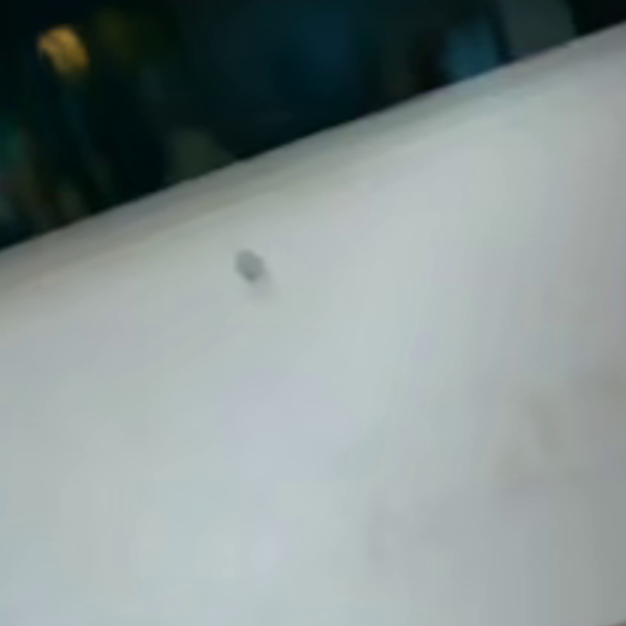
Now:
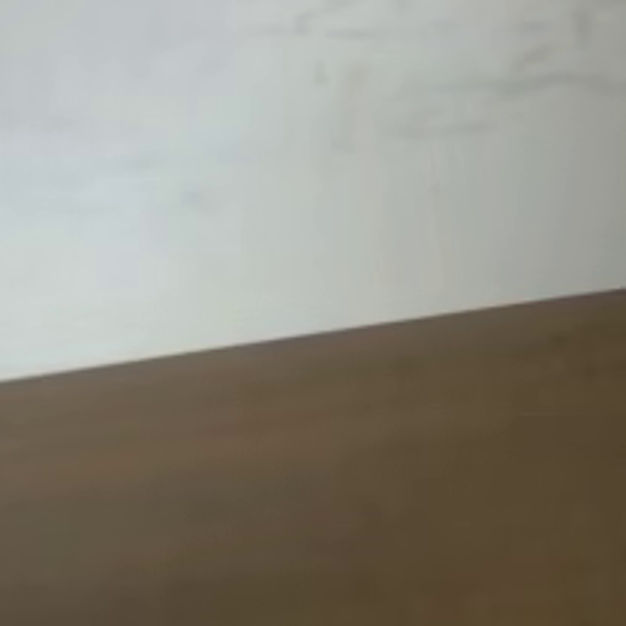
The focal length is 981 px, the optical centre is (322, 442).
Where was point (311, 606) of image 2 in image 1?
out of view
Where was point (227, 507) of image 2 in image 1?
out of view
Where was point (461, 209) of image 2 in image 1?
[469, 586]
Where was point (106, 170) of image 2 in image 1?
[169, 603]
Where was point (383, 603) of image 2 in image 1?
out of view
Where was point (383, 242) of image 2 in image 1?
[408, 622]
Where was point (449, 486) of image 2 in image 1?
out of view
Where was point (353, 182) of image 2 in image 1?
[375, 580]
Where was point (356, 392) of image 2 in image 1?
out of view
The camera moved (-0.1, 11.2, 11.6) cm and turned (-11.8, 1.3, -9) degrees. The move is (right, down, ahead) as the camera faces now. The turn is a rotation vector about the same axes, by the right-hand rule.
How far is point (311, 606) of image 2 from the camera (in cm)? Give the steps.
Match in image 1: out of view, so can't triangulate
Depth ≈ 38.9 cm
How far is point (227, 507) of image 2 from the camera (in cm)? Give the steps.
Match in image 1: out of view, so can't triangulate
Depth ≈ 46.1 cm
